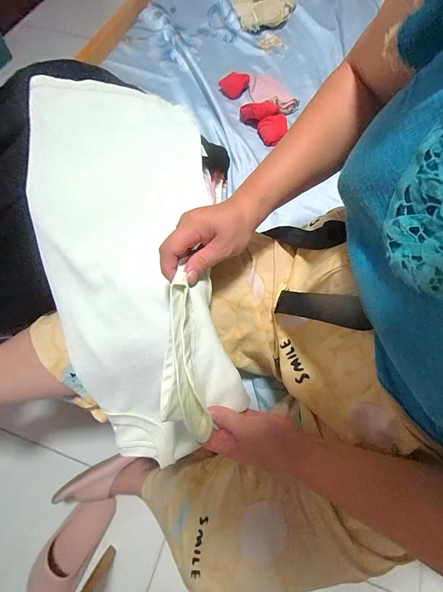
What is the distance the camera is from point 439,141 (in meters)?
0.176

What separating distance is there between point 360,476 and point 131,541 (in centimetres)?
69.8

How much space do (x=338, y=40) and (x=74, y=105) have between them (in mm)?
792

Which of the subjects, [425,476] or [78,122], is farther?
[78,122]

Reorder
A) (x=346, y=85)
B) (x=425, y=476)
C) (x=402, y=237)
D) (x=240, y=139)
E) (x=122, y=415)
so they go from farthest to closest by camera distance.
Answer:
1. (x=240, y=139)
2. (x=122, y=415)
3. (x=346, y=85)
4. (x=425, y=476)
5. (x=402, y=237)

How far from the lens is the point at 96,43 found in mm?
808

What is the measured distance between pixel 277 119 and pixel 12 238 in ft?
2.053

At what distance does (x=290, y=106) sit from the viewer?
699 mm

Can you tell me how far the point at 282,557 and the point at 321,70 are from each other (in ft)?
3.373

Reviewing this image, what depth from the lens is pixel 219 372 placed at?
0.334 metres

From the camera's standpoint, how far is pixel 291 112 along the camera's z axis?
2.330 feet

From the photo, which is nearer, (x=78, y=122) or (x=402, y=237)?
(x=402, y=237)

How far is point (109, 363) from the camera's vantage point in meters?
0.385

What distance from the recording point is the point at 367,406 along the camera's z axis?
287 mm

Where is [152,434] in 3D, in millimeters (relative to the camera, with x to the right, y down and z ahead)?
(-108, 216, 437)

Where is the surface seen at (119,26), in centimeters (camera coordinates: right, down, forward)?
(-30.2, -79.4, 82.7)

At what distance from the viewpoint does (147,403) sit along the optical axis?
41.2 cm

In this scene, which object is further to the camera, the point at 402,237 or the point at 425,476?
the point at 425,476

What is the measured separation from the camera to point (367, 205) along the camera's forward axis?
0.229 metres

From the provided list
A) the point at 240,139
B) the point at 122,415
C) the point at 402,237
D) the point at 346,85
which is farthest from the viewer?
the point at 240,139

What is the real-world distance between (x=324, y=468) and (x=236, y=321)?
0.632 feet

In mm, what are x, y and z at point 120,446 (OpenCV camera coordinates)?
(-157, 233, 436)

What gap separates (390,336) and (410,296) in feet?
0.112
